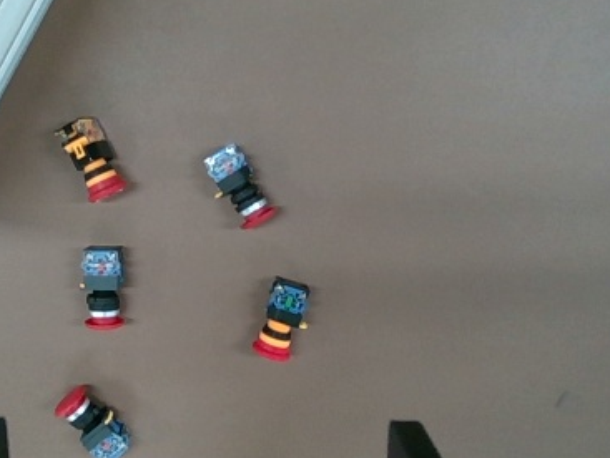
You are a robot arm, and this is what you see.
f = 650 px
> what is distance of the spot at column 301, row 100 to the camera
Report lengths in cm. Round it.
Approx. 61 centimetres.
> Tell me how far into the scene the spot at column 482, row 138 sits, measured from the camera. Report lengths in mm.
Approx. 633 millimetres.
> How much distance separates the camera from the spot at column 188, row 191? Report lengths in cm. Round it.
Approx. 61 centimetres.
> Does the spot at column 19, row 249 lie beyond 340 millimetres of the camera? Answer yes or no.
Yes.
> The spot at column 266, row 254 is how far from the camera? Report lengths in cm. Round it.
Approx. 63 centimetres.
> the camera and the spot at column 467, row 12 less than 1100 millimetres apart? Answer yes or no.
Yes.
